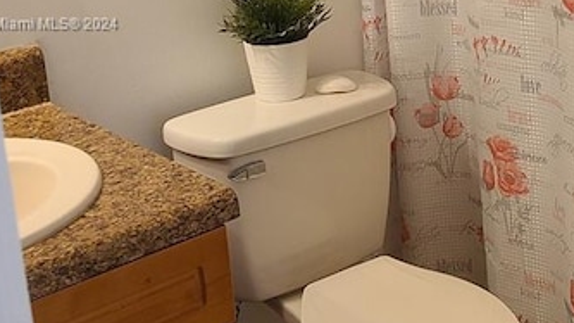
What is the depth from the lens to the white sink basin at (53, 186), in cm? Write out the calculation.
Edges: (24, 138), (24, 250)
Physical size parallel to the image plane ≈ 15.1 cm
Apparent size = 250 − 138 = 112 px
Focal length ≈ 1140 px
Distance = focal length × physical size ÷ apparent size = 1140 × 15.1 ÷ 112 = 153.7 cm
